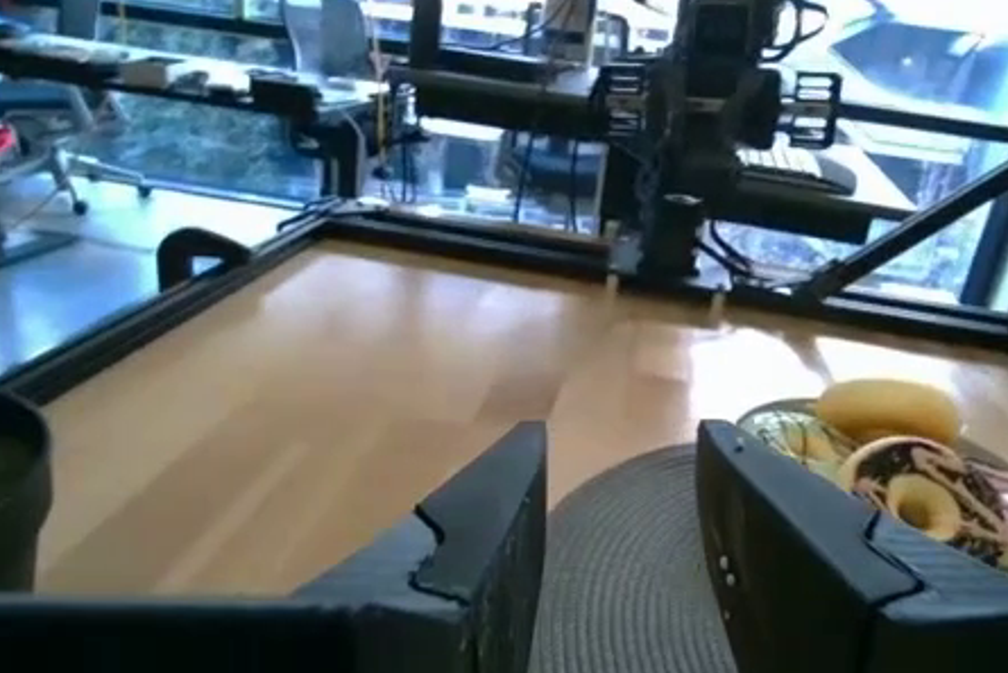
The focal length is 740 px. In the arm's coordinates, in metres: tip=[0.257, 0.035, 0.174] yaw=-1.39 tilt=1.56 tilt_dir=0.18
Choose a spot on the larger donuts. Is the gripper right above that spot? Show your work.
Larger donuts: at (918, 488)
Going straight down, the gripper lands: below the image
Error right in the image: about 0.190 m
Error up in the image: about 0.224 m
Image right, in the arm's axes = (cos(yaw), sin(yaw)) = (cos(-1.39), sin(-1.39)) = (0.180, -0.984)
Image up, in the arm's axes = (-sin(yaw), cos(yaw)) = (0.984, 0.180)
Move = error right * image right + error up * image up = 0.190 * (0.180, -0.984) + 0.224 * (0.984, 0.180) = (0.255, -0.147) m
Target = tip + move = (0.257, 0.035) + (0.255, -0.147) = (0.512, -0.112) m
Distance to move = sqrt(0.255^2 + (-0.147)^2) = 0.294 m
Lined up (within 0.02 m)? 0.294 >= 0.02, so no
